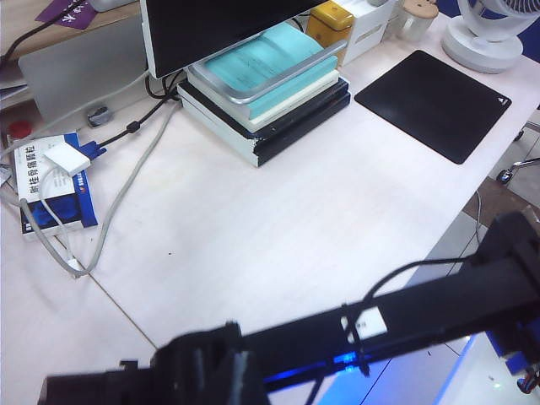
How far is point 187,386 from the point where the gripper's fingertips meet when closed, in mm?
171

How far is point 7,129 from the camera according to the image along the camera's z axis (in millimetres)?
665

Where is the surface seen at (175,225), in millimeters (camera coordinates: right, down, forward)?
(-162, 35, 611)

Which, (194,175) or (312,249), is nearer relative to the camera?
(312,249)

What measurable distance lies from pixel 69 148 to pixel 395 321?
588 mm

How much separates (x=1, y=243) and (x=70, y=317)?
164 mm

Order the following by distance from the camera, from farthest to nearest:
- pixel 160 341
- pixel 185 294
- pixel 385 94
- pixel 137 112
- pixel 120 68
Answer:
pixel 385 94, pixel 137 112, pixel 120 68, pixel 185 294, pixel 160 341

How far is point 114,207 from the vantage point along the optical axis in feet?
2.013

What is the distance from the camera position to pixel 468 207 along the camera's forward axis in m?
1.936

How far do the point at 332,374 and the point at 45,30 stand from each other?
2.284ft

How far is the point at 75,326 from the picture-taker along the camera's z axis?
19.77 inches

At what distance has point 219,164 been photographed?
700 mm

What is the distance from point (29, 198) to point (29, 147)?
0.109 metres

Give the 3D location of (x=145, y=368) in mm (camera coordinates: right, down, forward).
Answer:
(-97, 122, 284)

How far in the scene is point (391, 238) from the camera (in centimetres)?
65.1

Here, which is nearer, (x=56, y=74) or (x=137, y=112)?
(x=56, y=74)

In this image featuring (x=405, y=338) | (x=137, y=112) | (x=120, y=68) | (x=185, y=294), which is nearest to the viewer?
(x=405, y=338)

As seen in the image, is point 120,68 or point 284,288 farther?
point 120,68

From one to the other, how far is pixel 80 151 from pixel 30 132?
11.8 centimetres

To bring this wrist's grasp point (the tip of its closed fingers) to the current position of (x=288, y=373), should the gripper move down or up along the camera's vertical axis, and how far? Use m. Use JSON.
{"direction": "down", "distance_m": 0.069}

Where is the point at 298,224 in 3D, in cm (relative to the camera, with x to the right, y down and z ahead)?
(3.5, 3.6, 64.3)

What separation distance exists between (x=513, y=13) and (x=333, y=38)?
1.424 ft

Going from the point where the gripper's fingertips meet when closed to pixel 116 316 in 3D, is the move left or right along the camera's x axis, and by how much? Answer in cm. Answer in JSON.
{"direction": "left", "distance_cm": 20.6}

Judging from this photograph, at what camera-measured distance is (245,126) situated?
2.255 ft

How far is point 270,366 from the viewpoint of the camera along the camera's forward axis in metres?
0.244

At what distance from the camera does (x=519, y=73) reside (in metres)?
1.030

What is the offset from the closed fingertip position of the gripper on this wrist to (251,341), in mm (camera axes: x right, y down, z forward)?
(-8, 53, 158)
